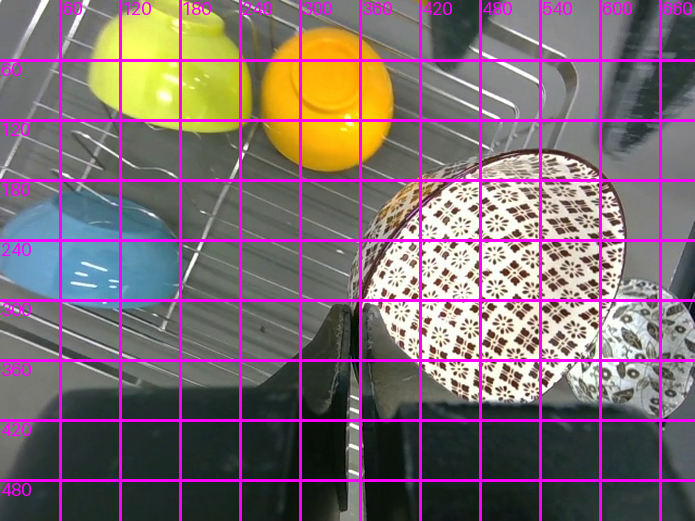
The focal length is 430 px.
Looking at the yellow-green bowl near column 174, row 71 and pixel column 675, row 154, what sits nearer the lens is the yellow-green bowl near column 174, row 71.
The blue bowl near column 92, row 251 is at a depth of 268 millimetres.
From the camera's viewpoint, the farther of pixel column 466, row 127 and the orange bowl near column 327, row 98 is pixel column 466, row 127.
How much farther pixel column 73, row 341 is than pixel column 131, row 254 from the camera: 79 millimetres.
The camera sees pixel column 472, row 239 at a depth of 180 millimetres.
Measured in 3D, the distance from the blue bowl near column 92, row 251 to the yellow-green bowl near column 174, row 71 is 126 millimetres.
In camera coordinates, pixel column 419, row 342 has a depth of 180 millimetres.
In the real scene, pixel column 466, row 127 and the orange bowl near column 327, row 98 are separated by 150 millimetres, point to point.
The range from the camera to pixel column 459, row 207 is 169 millimetres.
